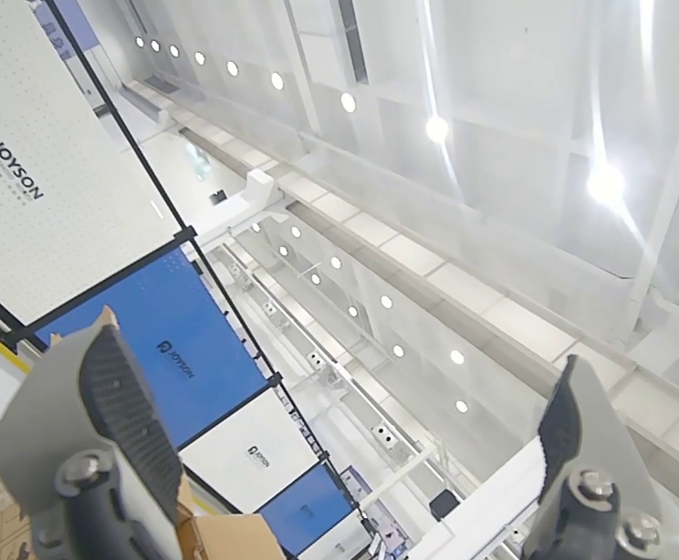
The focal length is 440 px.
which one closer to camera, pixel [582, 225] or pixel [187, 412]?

It looks like pixel [187, 412] is nearer.

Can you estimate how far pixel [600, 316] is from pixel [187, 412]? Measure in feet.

Somewhere around 21.0 ft.

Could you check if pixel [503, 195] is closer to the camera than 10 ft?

no

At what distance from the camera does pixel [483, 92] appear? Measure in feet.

Depth: 20.9 ft.

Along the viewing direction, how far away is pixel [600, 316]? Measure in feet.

22.3 ft from the camera.

